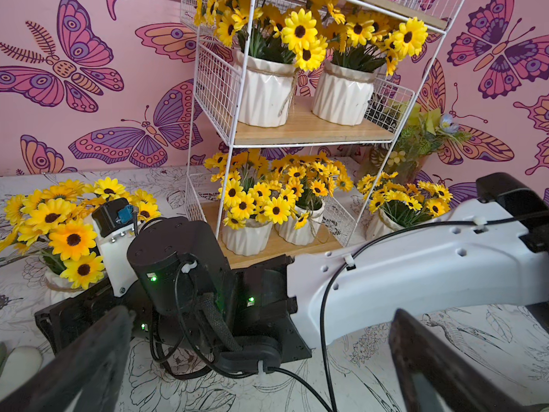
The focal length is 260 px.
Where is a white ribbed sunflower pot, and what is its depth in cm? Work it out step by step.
Position in the image: (343, 95)
Opposite edges: (317, 88), (368, 102)
Size in pixels = sqrt((368 - 317)^2 + (102 - 88)^2) = 53 px
True size ≈ 8.5 cm
Depth = focal length * true size / size in pixels = 260 * 8.5 / 53 = 41.7 cm
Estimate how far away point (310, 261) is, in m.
0.26
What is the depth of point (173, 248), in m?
0.22
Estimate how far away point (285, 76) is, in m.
0.34
